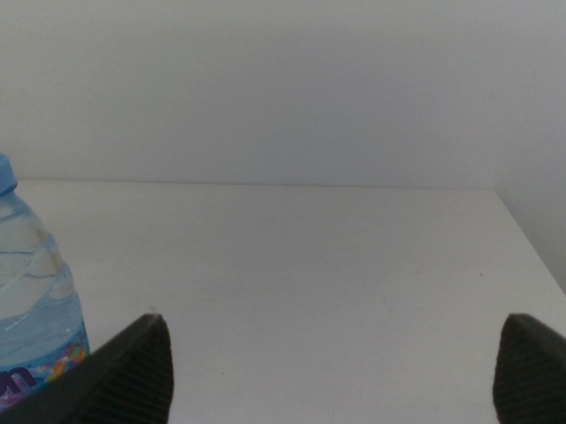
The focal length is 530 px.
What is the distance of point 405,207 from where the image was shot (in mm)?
597

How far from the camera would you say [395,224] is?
0.560 m

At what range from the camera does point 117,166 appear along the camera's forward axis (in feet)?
2.145

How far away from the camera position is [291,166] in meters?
0.641

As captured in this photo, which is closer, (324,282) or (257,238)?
(324,282)

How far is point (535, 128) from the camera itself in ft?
1.984

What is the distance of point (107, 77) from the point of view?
605 mm

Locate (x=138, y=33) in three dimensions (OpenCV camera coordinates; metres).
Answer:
(-0.155, -0.192, 0.581)

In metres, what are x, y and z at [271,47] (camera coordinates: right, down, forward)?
(-0.012, -0.178, 0.580)

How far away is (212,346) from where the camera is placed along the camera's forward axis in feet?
1.261

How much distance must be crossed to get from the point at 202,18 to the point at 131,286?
0.971ft

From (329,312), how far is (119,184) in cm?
35.1

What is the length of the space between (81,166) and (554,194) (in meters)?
0.575

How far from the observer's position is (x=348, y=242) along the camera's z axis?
52.5 centimetres

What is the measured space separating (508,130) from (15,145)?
579 millimetres

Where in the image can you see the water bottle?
[10, 295]

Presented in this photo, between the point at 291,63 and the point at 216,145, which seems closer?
the point at 291,63

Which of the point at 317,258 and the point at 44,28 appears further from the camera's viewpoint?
the point at 44,28
